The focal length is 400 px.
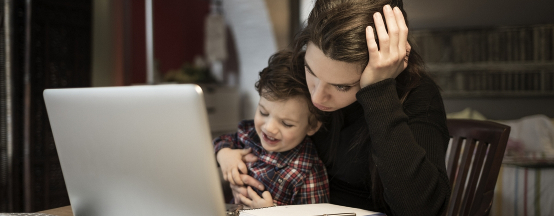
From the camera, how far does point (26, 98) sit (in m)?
2.35

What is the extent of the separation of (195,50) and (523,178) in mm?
3240

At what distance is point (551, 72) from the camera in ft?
9.11

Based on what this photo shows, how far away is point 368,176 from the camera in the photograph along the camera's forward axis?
40.1 inches

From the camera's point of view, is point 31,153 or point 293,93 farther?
point 31,153

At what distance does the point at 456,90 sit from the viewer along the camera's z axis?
3039mm

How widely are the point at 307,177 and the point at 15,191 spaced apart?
2.08m

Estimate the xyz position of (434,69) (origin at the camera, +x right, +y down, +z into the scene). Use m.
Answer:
(1.22, -0.30, 3.11)

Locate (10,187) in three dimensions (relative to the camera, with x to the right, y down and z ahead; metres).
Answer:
(-1.54, 0.46, 2.32)

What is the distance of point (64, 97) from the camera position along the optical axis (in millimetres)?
667

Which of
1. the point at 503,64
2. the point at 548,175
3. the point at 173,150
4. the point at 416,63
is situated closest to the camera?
the point at 173,150

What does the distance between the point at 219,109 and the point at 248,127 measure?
2.73 m

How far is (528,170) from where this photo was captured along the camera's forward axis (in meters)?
2.15

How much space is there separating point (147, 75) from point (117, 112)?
3162 mm

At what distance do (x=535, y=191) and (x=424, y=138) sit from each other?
1697 millimetres

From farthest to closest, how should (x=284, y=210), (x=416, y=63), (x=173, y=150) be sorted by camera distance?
1. (x=416, y=63)
2. (x=284, y=210)
3. (x=173, y=150)

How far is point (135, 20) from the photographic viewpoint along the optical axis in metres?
3.67

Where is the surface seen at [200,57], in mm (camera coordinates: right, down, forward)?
(-825, -551, 4340)

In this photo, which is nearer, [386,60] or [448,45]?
[386,60]

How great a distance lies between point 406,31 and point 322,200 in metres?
0.49

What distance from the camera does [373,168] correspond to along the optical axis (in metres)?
0.92

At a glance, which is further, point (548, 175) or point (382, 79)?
point (548, 175)

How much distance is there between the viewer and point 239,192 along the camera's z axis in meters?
1.07
